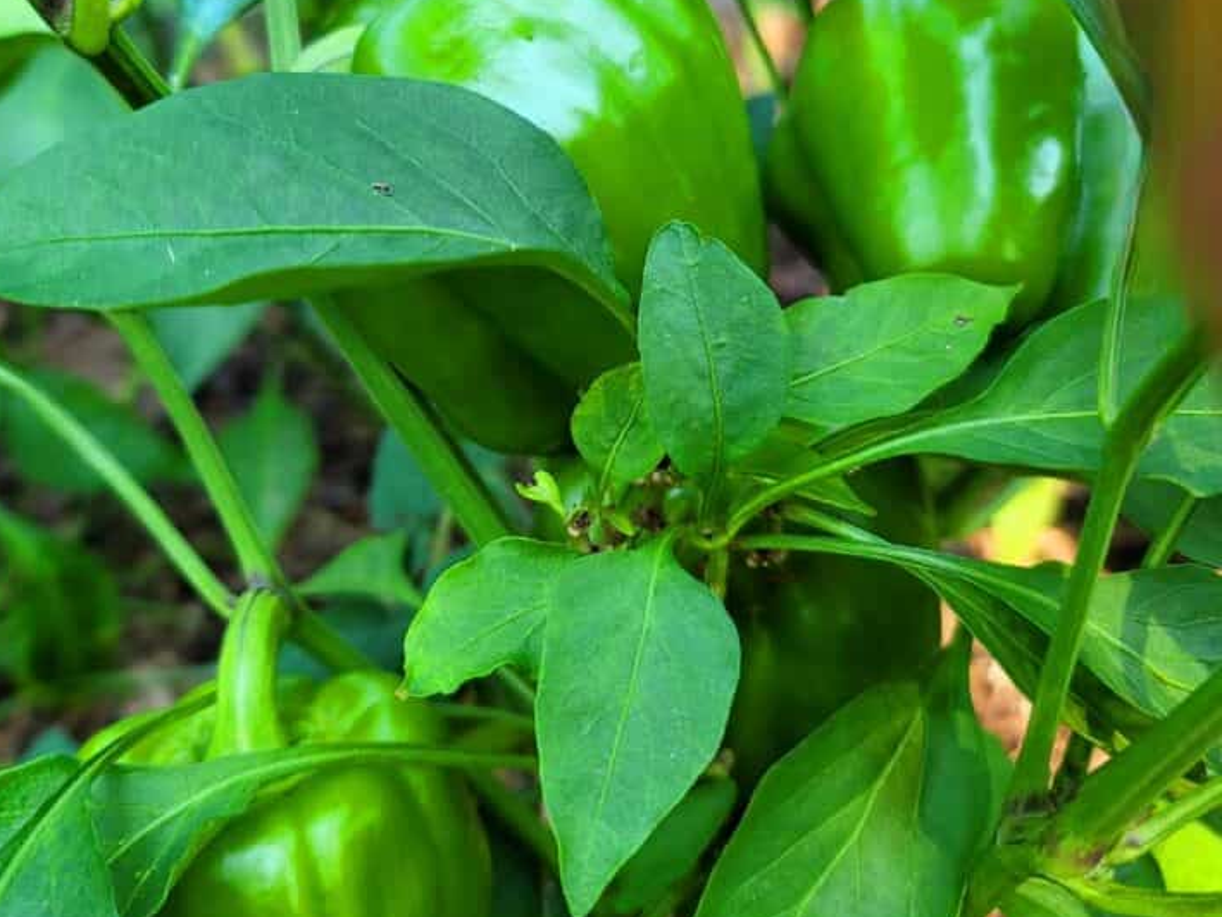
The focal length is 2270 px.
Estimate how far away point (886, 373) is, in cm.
33.1
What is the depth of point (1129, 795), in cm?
31.0
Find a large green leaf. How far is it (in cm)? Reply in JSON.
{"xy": [278, 199], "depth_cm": 31.8}
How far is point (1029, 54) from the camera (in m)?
0.402
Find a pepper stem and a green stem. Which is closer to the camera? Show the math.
Pepper stem: pixel (250, 676), depth ≈ 38.4 cm
Green stem: pixel (1097, 547), depth ≈ 30.2 cm
Depths: 30.2 < 38.4
Closer: green stem
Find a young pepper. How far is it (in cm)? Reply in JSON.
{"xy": [600, 104], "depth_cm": 37.5}
